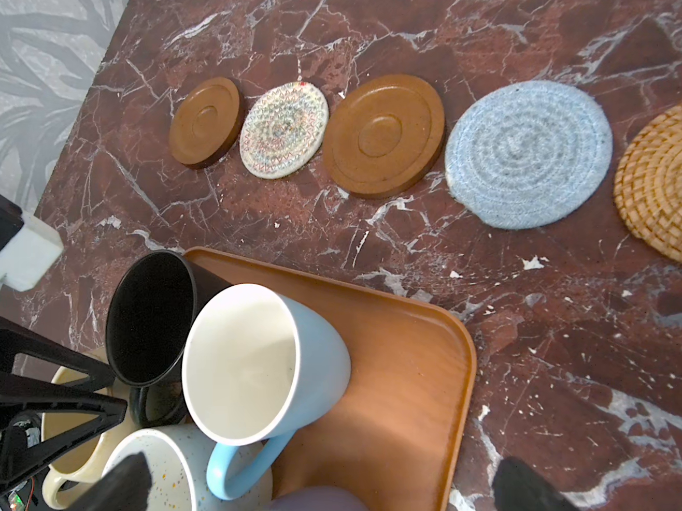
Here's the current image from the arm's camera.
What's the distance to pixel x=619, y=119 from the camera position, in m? Roughly 0.256 m from the viewpoint.
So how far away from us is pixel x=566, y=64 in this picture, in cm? It's about 28.0 cm away.
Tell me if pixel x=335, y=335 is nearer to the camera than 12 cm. Nope.
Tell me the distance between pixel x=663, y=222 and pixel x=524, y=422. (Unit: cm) approx 13.9 cm
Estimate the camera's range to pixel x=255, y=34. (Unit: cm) About 43.9 cm from the camera.
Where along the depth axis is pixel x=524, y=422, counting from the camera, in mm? Somewhere near 225 mm.
